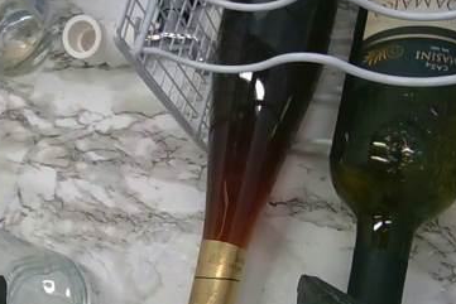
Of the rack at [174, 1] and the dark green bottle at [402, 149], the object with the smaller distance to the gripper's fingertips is the dark green bottle.
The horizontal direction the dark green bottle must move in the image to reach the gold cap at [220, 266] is left.
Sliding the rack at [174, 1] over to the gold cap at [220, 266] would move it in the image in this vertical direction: down.
